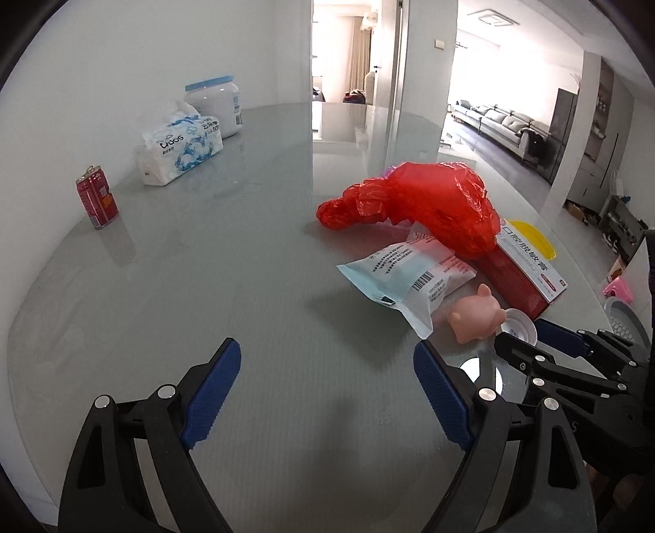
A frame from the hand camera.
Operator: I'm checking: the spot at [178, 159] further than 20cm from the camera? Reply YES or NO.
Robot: YES.
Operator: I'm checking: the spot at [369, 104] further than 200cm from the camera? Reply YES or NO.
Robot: YES.
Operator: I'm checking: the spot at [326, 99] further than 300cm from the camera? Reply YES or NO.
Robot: YES.
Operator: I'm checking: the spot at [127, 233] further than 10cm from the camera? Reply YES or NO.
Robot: YES.
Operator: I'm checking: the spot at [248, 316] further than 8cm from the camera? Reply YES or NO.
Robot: YES.
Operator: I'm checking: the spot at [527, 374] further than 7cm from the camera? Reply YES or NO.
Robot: YES.
